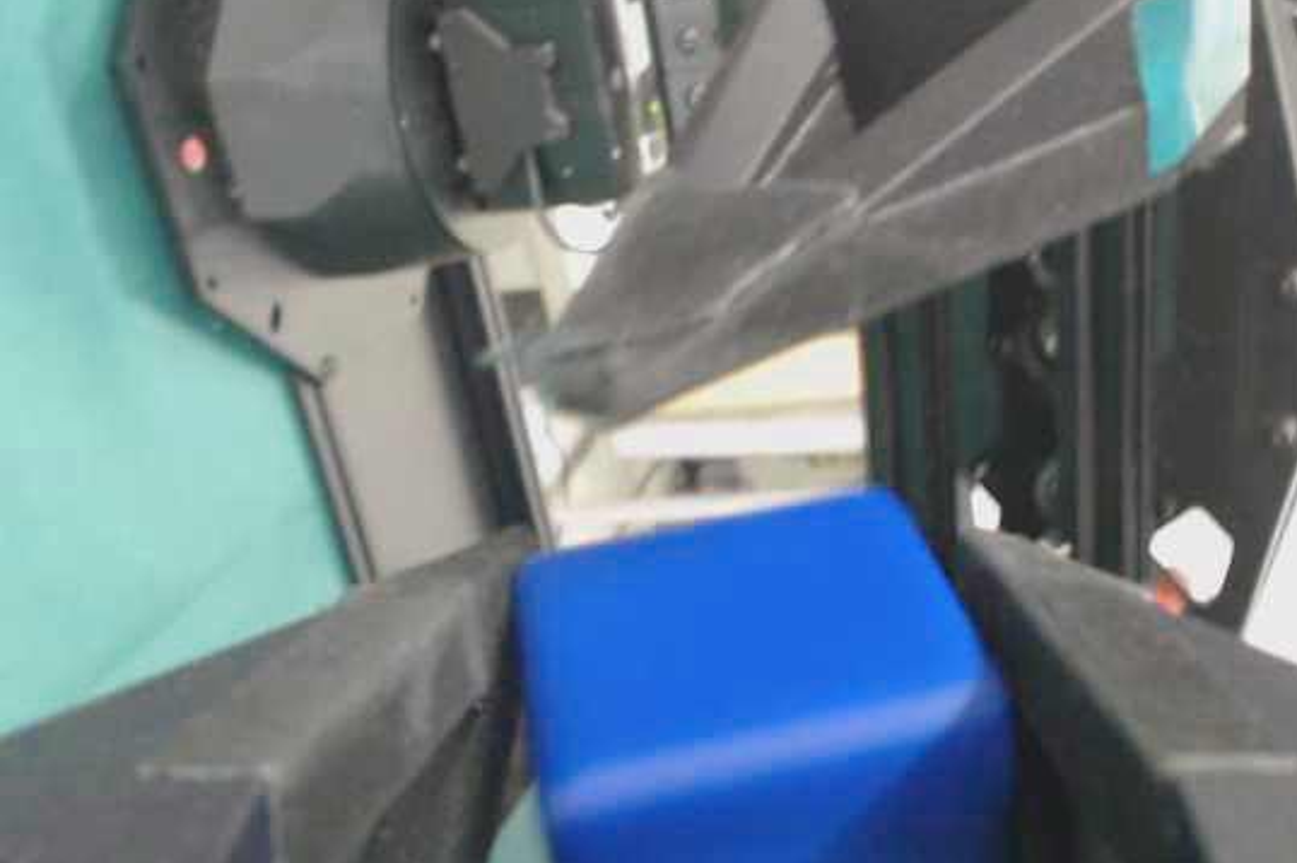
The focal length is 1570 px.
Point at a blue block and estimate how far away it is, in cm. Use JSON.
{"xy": [775, 734], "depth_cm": 12.7}
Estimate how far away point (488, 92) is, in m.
0.54
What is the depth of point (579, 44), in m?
0.53
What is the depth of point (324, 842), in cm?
10.1
